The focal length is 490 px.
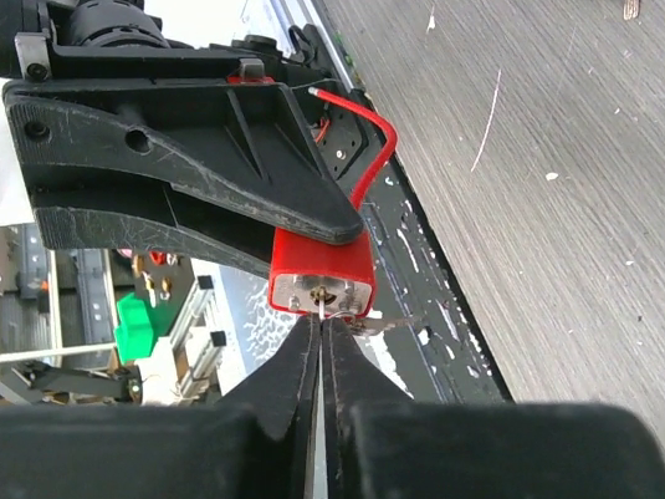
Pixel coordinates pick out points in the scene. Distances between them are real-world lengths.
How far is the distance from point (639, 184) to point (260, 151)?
24.2 centimetres

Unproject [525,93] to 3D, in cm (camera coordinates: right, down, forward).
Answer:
(14.2, -11.4, 36.2)

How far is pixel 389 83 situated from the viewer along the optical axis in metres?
0.490

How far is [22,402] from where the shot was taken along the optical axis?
37.30 inches

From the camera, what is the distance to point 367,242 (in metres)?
0.165

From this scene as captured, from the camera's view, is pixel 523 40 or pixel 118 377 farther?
pixel 118 377

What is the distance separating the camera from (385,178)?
19.48 inches

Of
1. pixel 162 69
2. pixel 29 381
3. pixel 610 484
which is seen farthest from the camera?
pixel 29 381

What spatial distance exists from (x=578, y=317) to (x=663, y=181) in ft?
0.328

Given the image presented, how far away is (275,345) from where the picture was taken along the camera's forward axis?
700 millimetres

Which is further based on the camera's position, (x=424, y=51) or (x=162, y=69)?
(x=424, y=51)

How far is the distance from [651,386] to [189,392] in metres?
0.911

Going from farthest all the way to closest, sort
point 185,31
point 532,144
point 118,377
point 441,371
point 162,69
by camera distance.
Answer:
point 118,377 > point 185,31 > point 441,371 > point 532,144 > point 162,69

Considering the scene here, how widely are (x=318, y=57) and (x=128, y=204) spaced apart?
1.471 ft

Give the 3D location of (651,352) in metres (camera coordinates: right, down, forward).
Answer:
(0.193, 0.062, 0.291)

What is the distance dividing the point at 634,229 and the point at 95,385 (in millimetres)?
1040

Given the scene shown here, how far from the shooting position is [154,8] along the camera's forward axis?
74.5 cm

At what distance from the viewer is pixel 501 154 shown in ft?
1.249

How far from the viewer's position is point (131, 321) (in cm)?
137.4

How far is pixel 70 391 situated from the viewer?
99.3 cm

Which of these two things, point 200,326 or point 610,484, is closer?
point 610,484

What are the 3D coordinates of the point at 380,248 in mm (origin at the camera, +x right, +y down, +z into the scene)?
(50, -1, 503)

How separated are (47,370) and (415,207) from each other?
2.989ft
